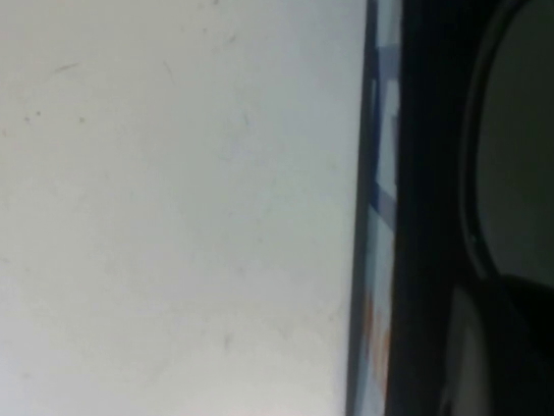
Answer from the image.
Q1. How far does the camera sit from the spot at pixel (81, 100), in millimeters?
A1. Around 174 mm

Q2. What's the depth of the spot at pixel (181, 180) in this frame, in millimeters?
A2. Around 180 mm

Q3. Camera-to-spot at pixel (369, 266) range, in millimeters?
A3. Around 162 mm

Q4. Relative to the camera, is the spot at pixel (425, 407) nearer than the spot at pixel (290, 49)?
A4. Yep

Q5. distance camera the spot at pixel (125, 412)
Answer in millimeters.
A5. Around 194 mm

Q6. Measure how far the spot at pixel (369, 266) and the spot at pixel (125, 412) are from each other. Answer in millimeters.
A6. Around 92 mm

